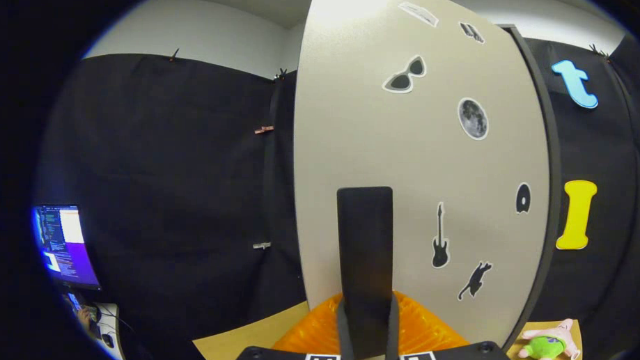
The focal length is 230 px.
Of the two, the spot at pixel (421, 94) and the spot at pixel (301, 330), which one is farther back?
the spot at pixel (421, 94)
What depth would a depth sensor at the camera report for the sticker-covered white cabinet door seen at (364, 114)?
roughly 5.1 in
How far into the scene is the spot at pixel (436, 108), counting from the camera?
roughly 4.9 in
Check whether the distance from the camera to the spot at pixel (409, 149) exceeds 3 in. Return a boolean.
true
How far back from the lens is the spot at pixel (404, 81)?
roughly 5.1 in
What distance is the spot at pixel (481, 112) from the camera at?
roughly 4.7 in
